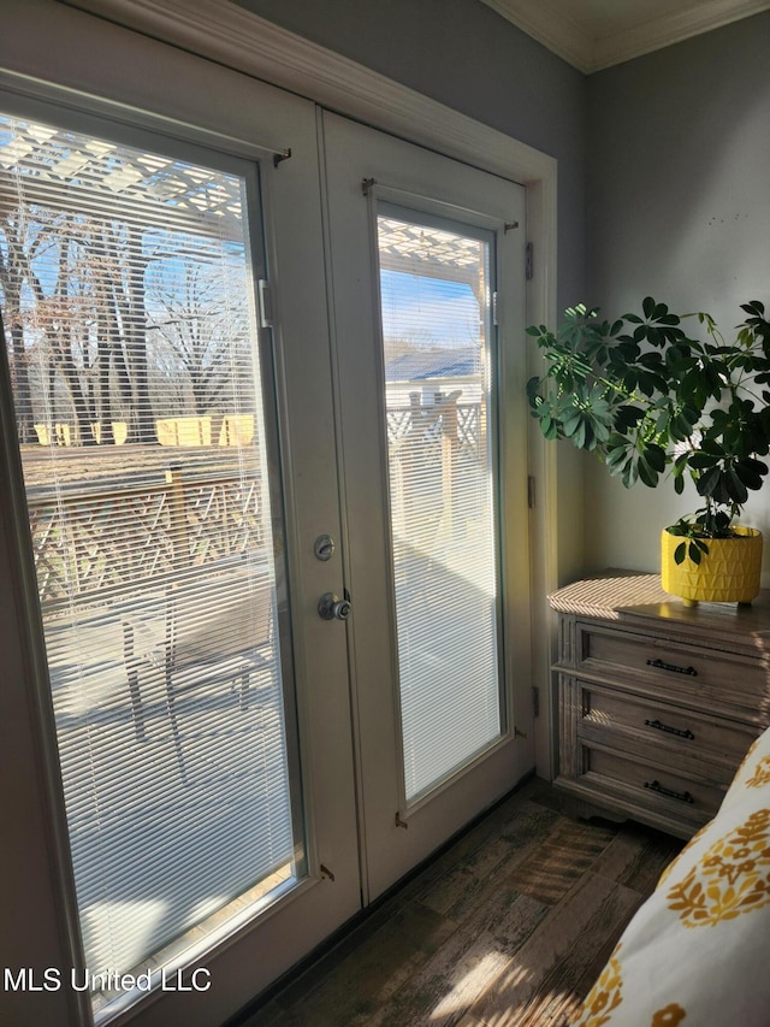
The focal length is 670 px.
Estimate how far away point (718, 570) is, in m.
1.877
